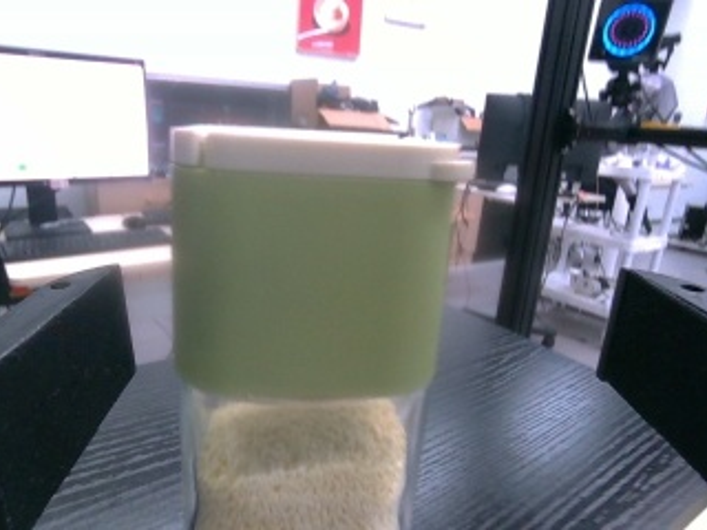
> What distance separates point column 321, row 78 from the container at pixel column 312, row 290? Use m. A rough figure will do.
3.2 metres
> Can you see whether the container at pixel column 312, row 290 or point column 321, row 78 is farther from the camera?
I'd go with point column 321, row 78.
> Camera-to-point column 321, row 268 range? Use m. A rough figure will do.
Maybe 0.1 metres.
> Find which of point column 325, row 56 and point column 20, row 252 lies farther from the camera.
Point column 325, row 56, it's more distant.
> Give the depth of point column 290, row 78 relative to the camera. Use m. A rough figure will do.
That's 2.9 metres.
